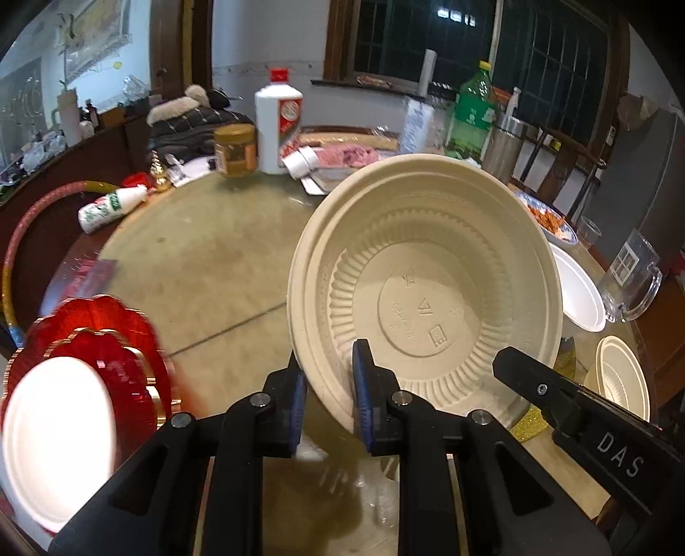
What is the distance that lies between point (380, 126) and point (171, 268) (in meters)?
1.48

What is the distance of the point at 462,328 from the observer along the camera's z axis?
0.477ft

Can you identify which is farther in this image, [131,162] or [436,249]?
[131,162]

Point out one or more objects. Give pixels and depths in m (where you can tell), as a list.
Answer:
- white foam bowl (578,291)
- white plate (56,428)
- small white bottle (111,208): 0.332 m
- jar (234,150): 0.367 m
- glass pitcher (634,278)
- beige ribbed disposable bowl (424,291): 0.149 m

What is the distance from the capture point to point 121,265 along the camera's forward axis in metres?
0.28

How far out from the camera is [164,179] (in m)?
0.42

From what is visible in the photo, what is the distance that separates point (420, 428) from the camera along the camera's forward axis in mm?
62

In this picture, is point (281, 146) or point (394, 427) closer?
point (394, 427)

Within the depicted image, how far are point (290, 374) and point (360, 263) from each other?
0.07m

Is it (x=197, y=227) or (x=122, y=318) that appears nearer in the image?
(x=122, y=318)

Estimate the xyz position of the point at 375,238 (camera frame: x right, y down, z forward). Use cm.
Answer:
(2.6, -2.3, 14.5)

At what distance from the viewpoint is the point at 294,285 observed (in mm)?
101

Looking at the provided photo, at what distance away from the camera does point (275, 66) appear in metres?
1.22

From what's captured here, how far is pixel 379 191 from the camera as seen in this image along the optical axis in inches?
4.84

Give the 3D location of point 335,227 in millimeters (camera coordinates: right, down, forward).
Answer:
(3, -23, 114)

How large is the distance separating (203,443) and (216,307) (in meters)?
0.21

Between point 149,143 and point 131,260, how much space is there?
1.132 feet

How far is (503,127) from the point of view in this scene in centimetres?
33.4
